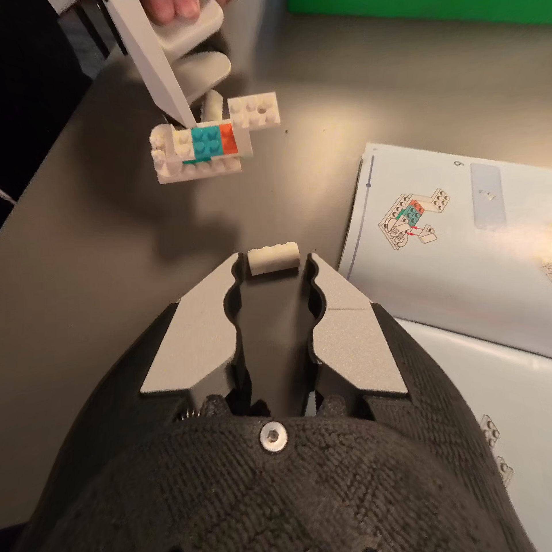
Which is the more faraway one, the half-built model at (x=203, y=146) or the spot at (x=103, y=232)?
the spot at (x=103, y=232)
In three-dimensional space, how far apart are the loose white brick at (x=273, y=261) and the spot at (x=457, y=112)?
about 19.6 cm
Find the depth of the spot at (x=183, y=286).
about 15.5 cm
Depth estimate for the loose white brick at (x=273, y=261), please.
about 14.7 cm
